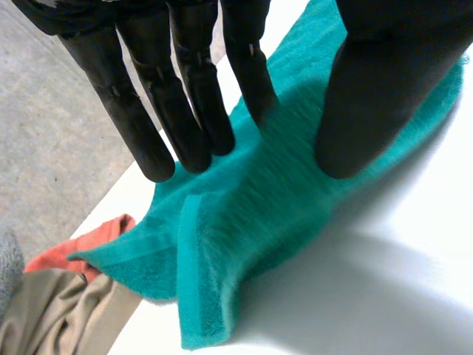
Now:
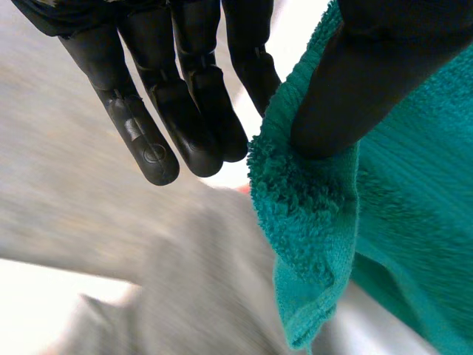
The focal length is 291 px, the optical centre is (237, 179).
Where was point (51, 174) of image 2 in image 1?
out of view
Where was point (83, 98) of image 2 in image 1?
out of view
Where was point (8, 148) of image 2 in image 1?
out of view
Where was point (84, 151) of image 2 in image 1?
out of view
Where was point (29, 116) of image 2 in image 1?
out of view
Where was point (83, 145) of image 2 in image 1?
out of view
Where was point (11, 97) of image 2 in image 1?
out of view
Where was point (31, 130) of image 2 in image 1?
out of view
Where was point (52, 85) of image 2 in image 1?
out of view
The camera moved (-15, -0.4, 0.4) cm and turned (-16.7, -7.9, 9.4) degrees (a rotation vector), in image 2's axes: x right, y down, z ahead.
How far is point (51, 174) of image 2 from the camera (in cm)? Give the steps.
In image 1: out of view, so can't triangulate
Depth ~ 55.9 cm
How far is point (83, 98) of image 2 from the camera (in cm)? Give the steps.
In image 1: out of view, so can't triangulate
Depth ~ 54.9 cm
